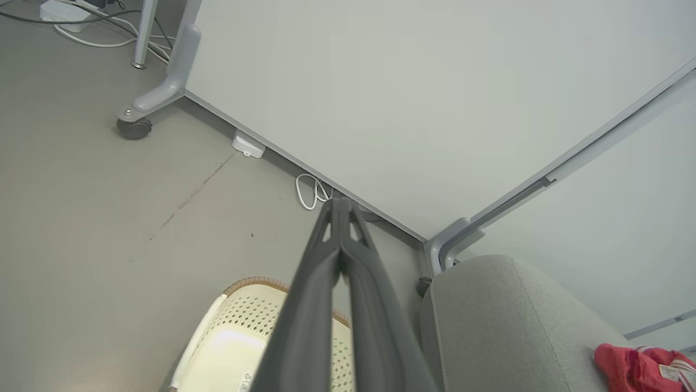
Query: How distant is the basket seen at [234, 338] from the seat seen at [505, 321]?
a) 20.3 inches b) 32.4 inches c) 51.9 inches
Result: a
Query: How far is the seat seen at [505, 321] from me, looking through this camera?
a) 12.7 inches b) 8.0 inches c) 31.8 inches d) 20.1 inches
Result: d
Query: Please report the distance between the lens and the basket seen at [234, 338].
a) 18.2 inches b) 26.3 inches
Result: a
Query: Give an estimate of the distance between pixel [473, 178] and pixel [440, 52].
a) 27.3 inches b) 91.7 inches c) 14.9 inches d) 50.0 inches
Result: c
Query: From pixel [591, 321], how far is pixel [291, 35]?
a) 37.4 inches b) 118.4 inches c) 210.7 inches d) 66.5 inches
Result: a
